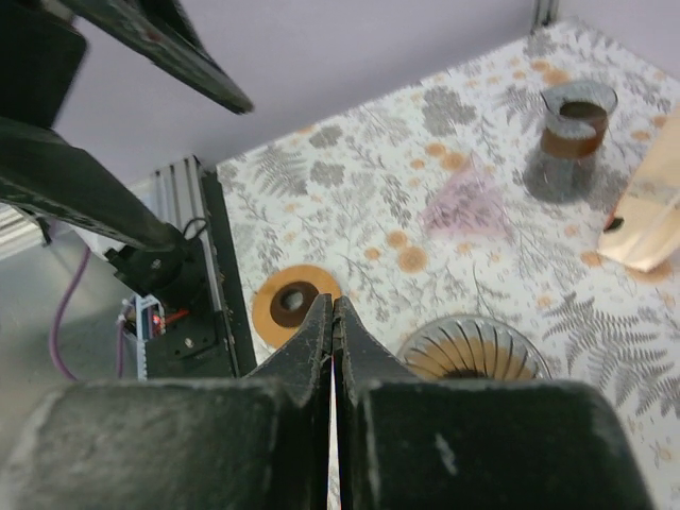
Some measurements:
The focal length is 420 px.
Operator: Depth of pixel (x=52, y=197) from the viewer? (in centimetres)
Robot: Approximately 12.7 centimetres.
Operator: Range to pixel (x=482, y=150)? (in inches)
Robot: That's 24.5 inches.
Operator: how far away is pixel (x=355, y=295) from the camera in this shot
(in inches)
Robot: Roughly 21.2 inches.
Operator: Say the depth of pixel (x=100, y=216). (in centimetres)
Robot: Its depth is about 13.3 centimetres.
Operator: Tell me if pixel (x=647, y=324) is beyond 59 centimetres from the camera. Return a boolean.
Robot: false
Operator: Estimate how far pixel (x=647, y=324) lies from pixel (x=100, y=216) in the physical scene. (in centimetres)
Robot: I get 50.9 centimetres.
